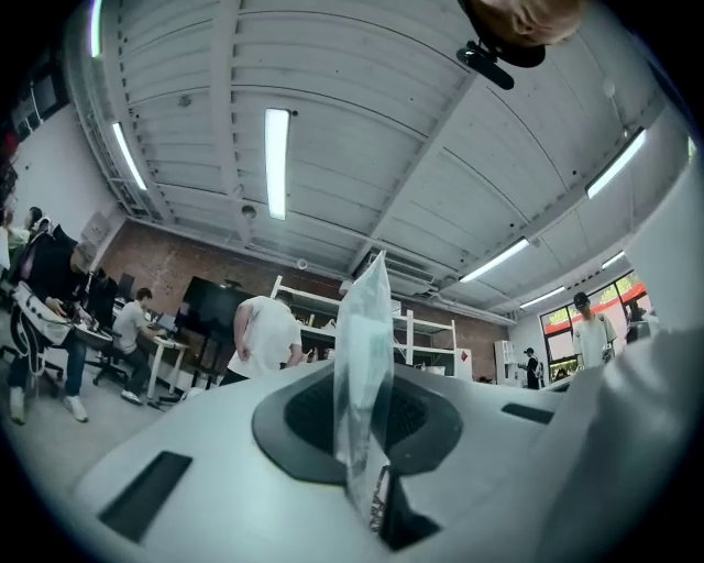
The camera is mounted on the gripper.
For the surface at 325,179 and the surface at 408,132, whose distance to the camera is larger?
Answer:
The surface at 325,179.
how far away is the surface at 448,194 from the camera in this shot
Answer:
169 centimetres.
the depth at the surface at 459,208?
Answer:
181 centimetres.
